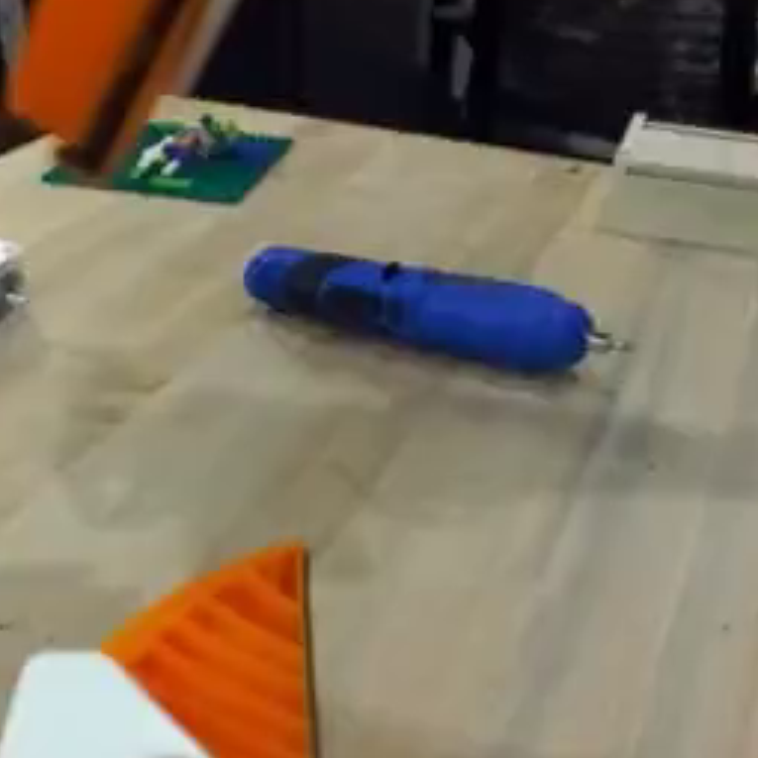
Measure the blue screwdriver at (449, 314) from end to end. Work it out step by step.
Actual size ~ 20.7 cm
Opposite edges: (246, 273), (593, 343)
Size in the image = sqrt((593 - 246)**2 + (343 - 273)**2) = 354 px
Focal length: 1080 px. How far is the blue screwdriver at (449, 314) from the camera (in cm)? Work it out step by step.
Distance = focal length * actual size / size in the image = 1080 * 20.7 / 354 = 63.2 cm
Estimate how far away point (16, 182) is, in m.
0.836
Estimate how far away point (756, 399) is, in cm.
58.7
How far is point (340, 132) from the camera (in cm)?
96.9
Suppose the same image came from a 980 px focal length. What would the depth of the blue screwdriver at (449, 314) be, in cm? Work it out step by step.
Distance = focal length * actual size / size in the image = 980 * 20.7 / 354 = 57.3 cm
